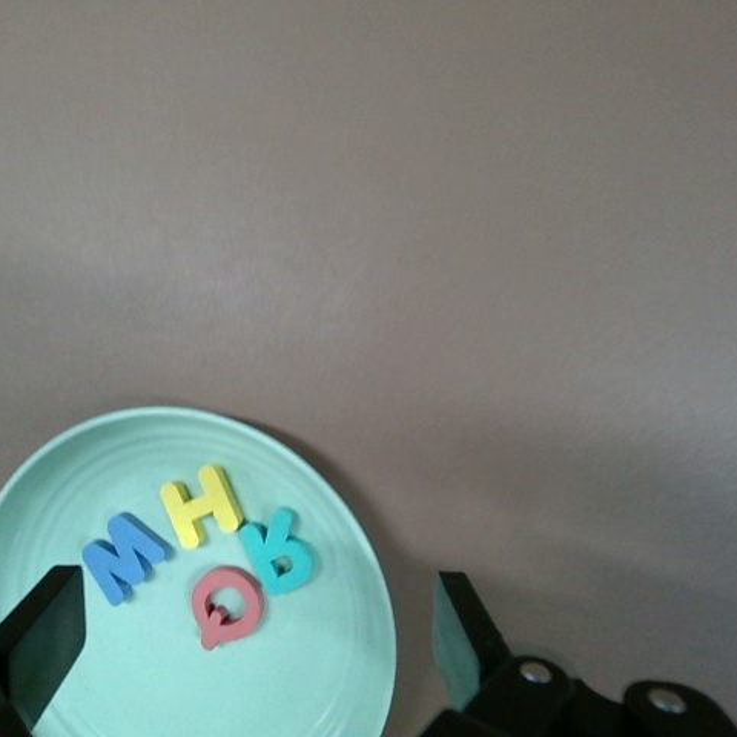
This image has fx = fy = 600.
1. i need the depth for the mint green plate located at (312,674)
Approx. 11 inches.
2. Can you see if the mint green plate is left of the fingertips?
No.
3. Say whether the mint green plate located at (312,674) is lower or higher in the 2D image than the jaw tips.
Lower.
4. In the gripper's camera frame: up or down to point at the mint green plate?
Down.
